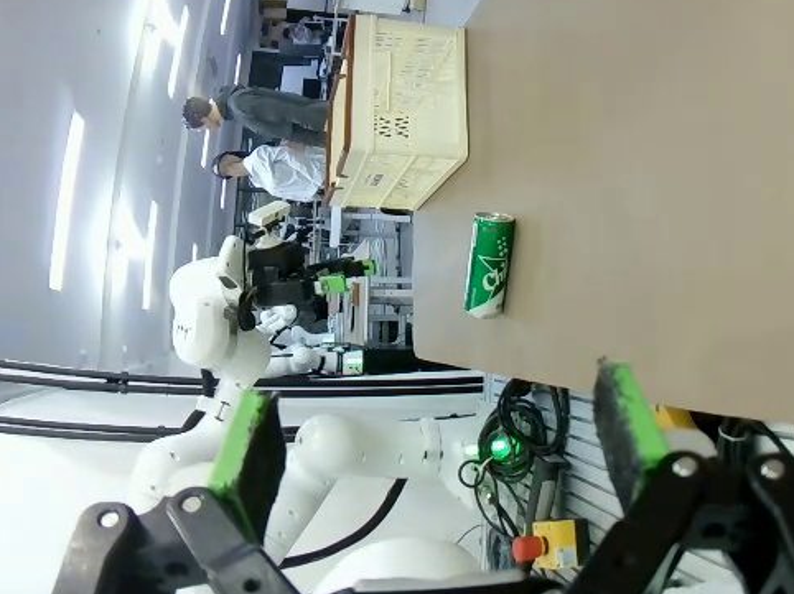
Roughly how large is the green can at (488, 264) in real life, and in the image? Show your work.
Actual span ≈ 14.2 cm
Edge pixels: (483, 316), (495, 213)
Span in the image = √((495 − 483)² + (316 − 213)²) = 104 px
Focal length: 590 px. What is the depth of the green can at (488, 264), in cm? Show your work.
Depth = focal length × actual span / span in the image = 590 × 14.2 / 104 = 80.6 cm
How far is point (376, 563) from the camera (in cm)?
32.2
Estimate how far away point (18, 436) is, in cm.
146.8
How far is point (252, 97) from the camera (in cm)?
342.9
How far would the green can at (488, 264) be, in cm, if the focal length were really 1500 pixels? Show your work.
Depth = focal length × actual span / span in the image = 1500 × 14.2 / 104 = 204.8 cm
